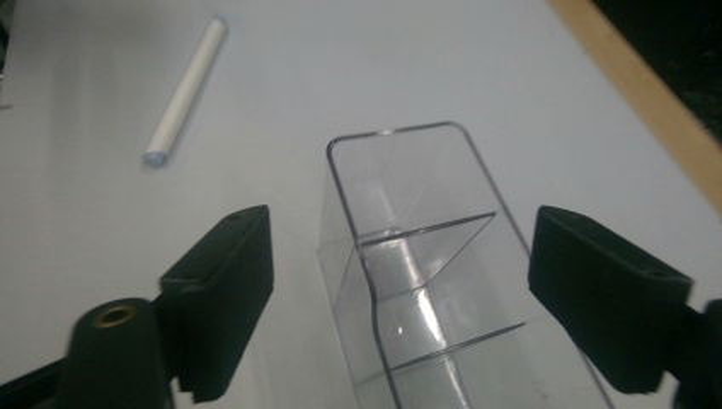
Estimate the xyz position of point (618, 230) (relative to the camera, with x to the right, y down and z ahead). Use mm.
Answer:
(196, 20, 279)

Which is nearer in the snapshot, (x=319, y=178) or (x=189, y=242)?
(x=189, y=242)

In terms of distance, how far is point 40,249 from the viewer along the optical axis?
0.663 feet

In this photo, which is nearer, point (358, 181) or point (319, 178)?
point (358, 181)

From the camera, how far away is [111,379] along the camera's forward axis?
0.151 ft

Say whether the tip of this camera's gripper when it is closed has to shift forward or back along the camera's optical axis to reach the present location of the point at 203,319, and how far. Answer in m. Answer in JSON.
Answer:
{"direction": "back", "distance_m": 0.052}

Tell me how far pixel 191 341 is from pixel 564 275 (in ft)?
0.251

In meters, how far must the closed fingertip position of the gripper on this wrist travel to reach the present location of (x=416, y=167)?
0.073

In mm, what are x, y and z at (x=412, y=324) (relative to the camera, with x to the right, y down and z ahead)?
(31, 71, 218)

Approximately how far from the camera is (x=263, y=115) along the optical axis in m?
0.276

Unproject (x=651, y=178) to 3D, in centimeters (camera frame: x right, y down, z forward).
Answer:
(24.8, -2.2, 31.3)

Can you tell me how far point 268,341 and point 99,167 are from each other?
0.506 ft

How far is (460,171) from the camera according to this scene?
164 mm

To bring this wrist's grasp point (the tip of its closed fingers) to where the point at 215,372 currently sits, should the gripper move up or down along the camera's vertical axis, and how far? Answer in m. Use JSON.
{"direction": "down", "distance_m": 0.022}

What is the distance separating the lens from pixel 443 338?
0.217 m

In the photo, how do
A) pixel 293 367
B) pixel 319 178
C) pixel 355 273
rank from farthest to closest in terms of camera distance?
pixel 319 178 → pixel 293 367 → pixel 355 273

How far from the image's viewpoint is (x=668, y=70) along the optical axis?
1337 millimetres

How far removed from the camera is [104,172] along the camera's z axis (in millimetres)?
231

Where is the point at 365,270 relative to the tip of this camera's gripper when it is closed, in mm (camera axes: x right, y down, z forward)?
(-7, 15, 11)

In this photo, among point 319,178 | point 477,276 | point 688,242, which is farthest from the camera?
point 688,242

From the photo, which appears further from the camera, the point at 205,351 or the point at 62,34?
the point at 62,34

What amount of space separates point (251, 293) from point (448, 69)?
0.318 m

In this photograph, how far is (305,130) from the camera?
0.905ft

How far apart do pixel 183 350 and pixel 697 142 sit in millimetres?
488

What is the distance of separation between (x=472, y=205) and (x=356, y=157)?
0.054 meters

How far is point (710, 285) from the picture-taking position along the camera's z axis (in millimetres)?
268

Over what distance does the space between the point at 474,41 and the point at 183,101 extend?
0.276 meters
